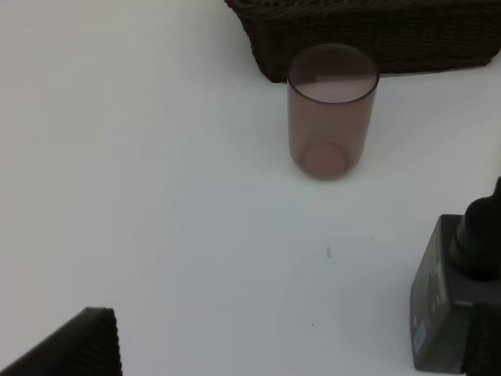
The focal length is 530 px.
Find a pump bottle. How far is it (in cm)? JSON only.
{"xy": [466, 285], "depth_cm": 26.8}
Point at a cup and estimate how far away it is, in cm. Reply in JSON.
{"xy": [333, 110], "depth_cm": 36.8}
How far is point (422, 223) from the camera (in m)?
0.41
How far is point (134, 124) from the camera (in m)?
0.49
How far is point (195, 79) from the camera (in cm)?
52.6
